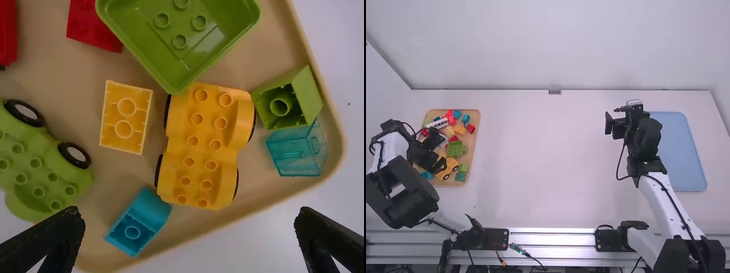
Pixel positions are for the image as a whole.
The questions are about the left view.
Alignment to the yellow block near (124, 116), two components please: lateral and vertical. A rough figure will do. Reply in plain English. Move the gripper 45 mm left and 17 mm up.
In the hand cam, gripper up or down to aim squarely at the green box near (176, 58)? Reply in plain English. Up, in its own frame.
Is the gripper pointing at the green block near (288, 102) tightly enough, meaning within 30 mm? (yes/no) no
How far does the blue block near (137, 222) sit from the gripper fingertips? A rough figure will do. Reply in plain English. About 106 mm from the blue block near (137, 222).
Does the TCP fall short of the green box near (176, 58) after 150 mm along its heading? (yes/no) no
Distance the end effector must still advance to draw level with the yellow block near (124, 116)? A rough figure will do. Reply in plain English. 80 mm in the pointing direction.
